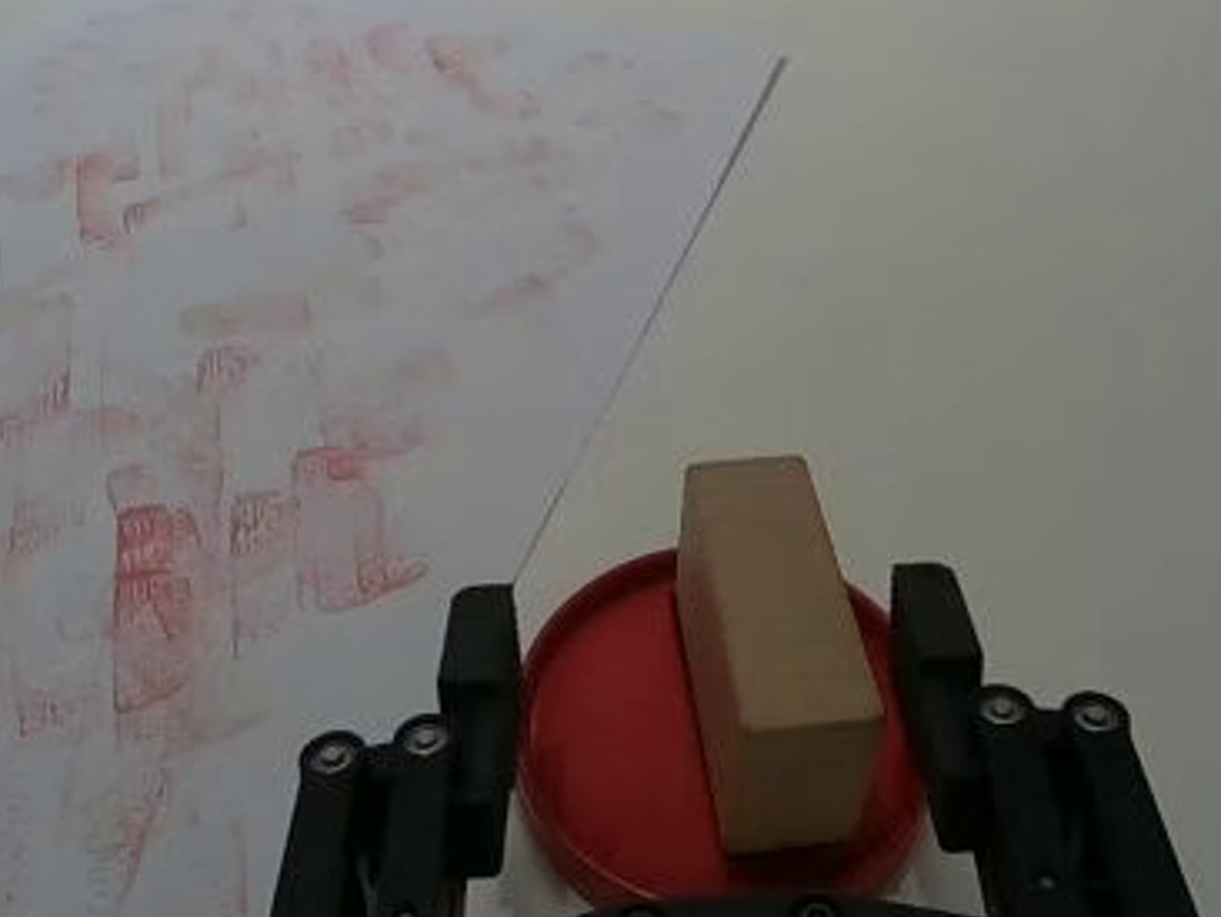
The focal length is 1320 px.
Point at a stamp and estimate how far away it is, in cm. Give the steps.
Position in the image: (782, 648)
Edges: (742, 458), (814, 845)
Size in pixels = √((814 − 742)² + (845 − 458)²) = 394 px
Physical size ≈ 5.3 cm
Depth = focal length × physical size ÷ size in pixels = 1320 × 5.3 ÷ 394 = 17.8 cm
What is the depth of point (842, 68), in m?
0.37
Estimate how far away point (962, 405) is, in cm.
26.2
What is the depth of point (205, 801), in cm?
18.8
